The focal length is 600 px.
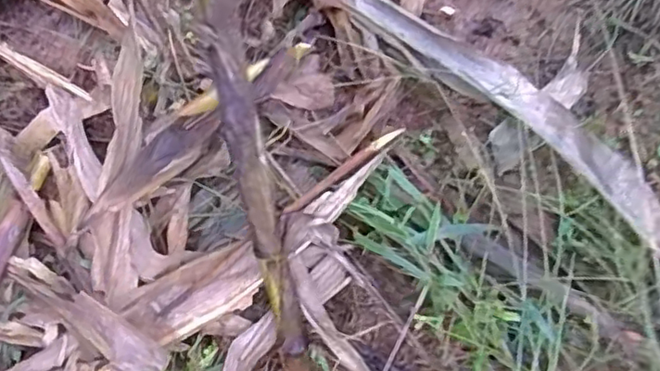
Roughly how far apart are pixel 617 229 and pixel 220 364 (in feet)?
1.510

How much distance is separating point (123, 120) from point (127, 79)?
1.97 inches

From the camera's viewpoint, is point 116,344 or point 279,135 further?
point 279,135

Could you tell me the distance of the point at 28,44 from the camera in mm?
877

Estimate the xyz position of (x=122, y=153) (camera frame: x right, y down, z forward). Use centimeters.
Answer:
(-24.9, -3.8, 69.3)

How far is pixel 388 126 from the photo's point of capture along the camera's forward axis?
737mm

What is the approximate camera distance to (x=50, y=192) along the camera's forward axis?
2.589 ft

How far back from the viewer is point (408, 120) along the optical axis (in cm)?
82.4

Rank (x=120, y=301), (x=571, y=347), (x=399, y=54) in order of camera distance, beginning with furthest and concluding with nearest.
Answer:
(x=399, y=54)
(x=120, y=301)
(x=571, y=347)

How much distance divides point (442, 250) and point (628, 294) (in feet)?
0.636

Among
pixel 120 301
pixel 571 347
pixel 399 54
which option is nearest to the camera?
pixel 571 347

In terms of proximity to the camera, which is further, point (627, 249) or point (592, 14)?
point (592, 14)

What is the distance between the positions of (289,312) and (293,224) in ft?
0.323

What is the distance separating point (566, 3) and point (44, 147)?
75.2 centimetres

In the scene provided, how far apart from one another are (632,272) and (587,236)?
5.5cm

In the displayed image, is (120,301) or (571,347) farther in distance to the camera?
(120,301)

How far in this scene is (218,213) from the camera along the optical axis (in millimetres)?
751

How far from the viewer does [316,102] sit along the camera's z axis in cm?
79.4

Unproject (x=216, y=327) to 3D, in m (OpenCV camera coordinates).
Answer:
(-0.132, 0.163, 0.684)

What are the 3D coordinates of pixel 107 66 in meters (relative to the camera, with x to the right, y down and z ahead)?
(-0.321, -0.171, 0.826)

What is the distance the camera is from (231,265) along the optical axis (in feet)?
2.284

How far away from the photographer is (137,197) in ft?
2.281

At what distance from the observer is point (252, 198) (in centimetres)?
61.7
